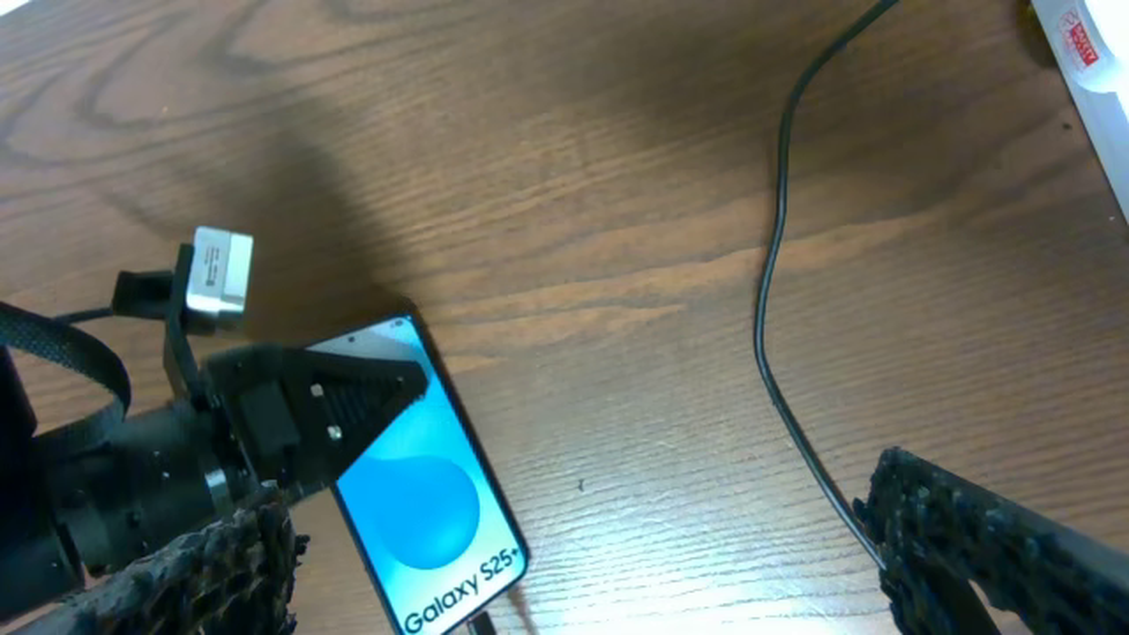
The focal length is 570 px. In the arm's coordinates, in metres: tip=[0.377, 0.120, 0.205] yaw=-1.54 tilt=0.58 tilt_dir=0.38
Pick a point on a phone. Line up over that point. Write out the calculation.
Phone: pixel (429, 517)
Spot straight below the gripper: (650, 427)
Offset right in the image: about -0.118 m
Offset up in the image: about -0.049 m
Image right, in the arm's axes = (cos(yaw), sin(yaw)) = (cos(-1.54), sin(-1.54)) = (0.031, -1.000)
Image up, in the arm's axes = (-sin(yaw), cos(yaw)) = (1.000, 0.031)
Move = offset right * image right + offset up * image up = -0.118 * (0.031, -1.000) + (-0.049) * (1.000, 0.031) = (-0.053, 0.116) m
Goal = tip + move = (0.377, 0.120) + (-0.053, 0.116) = (0.324, 0.236) m
Distance to move = sqrt((-0.053)^2 + 0.116^2) = 0.128 m
Lined up already (within 0.02 m)? 0.128 >= 0.02, so no
